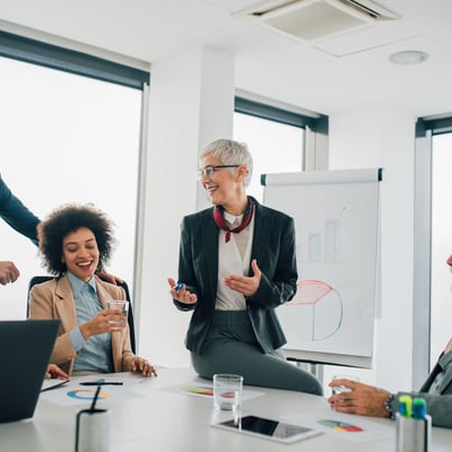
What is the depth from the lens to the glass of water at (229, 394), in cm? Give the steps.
Edges: (227, 374), (227, 411)
Actual span parallel to the image plane ~ 10.0 cm
Span in pixels = 411 - 374 = 37 px
Focal length ~ 600 px
Distance from the camera = focal length * actual span / span in pixels = 600 * 10.0 / 37 = 162.2 cm
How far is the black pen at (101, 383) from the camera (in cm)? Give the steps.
Edges: (79, 383), (123, 382)
Actual span parallel to the image plane ~ 14.0 cm
Span in pixels = sqrt((123 - 79)**2 + (383 - 382)**2) = 44 px
Distance from the camera = focal length * actual span / span in pixels = 600 * 14.0 / 44 = 190.9 cm
